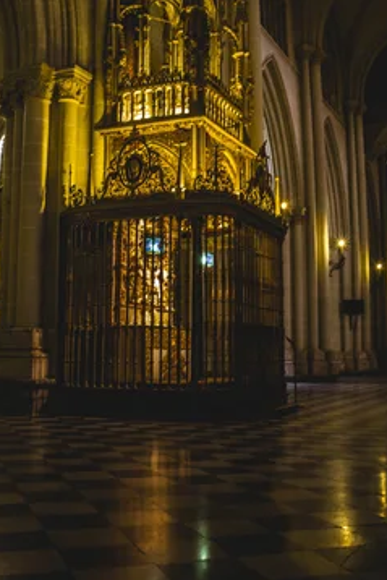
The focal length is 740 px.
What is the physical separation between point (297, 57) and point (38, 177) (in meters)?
14.2

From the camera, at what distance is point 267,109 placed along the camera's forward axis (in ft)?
76.9

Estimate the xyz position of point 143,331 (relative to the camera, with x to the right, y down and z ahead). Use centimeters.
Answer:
(-76, 62, 1130)

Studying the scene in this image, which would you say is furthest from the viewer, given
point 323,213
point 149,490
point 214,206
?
point 323,213

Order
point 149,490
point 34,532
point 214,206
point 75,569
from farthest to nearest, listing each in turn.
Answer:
point 214,206
point 149,490
point 34,532
point 75,569

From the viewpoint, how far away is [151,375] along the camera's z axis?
11543mm

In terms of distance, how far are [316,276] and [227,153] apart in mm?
9647

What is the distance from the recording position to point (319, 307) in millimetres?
23663

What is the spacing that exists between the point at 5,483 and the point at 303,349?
18333mm

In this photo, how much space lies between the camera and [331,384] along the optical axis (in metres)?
21.9

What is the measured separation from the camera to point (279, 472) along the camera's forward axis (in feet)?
20.6

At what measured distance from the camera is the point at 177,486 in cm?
554

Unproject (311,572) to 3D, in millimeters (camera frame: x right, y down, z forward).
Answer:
(530, 1271, 3456)

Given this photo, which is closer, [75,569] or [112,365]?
[75,569]

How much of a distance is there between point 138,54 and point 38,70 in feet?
6.53

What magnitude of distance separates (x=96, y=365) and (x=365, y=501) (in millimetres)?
7292

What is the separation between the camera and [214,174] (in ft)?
38.4

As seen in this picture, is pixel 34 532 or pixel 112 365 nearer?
pixel 34 532

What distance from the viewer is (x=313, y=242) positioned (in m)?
23.8

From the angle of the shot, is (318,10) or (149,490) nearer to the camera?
(149,490)

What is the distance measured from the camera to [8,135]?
14.3 m

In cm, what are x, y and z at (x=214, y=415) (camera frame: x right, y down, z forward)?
(31, 185, 1114)

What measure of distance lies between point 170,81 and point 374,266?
21665 millimetres
